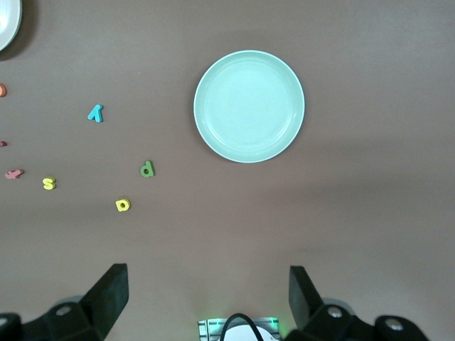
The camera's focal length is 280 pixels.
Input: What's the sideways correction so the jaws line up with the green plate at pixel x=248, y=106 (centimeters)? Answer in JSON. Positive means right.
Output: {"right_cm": 5.0}
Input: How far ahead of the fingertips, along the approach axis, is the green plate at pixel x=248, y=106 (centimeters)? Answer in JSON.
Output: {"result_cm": 36.7}
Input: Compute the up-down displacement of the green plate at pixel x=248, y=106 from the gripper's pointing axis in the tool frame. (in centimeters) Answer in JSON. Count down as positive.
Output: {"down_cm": -14.0}
